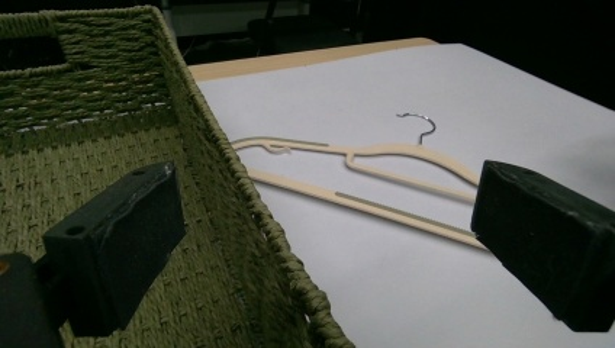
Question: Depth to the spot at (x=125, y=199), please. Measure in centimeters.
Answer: 7.1

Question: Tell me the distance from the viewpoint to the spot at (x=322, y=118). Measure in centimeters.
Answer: 40.9

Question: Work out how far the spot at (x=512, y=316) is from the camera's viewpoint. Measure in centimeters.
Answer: 23.3

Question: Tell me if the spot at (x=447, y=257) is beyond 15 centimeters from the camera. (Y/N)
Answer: Y

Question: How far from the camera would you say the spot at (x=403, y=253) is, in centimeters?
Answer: 26.6

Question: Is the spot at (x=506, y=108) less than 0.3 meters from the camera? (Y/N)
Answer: N

